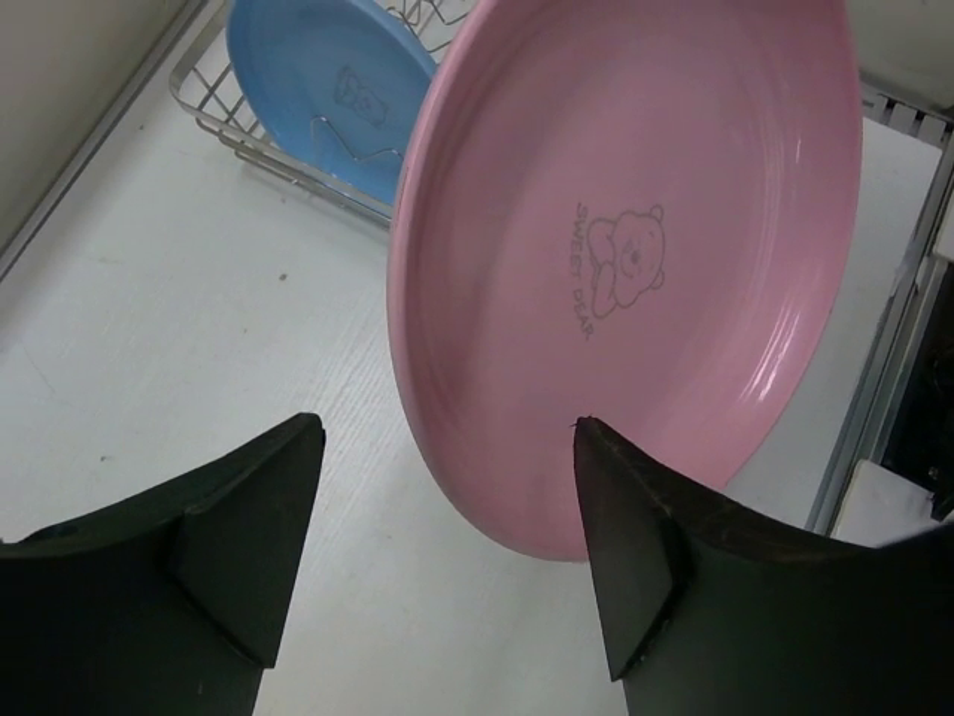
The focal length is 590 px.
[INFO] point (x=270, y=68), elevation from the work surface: 110 millimetres
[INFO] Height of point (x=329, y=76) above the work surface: 126 millimetres
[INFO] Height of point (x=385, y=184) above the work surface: 56 millimetres
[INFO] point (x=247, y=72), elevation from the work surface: 103 millimetres
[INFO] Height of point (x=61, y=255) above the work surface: 0 millimetres
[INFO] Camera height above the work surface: 477 millimetres
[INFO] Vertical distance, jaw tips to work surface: 327 millimetres
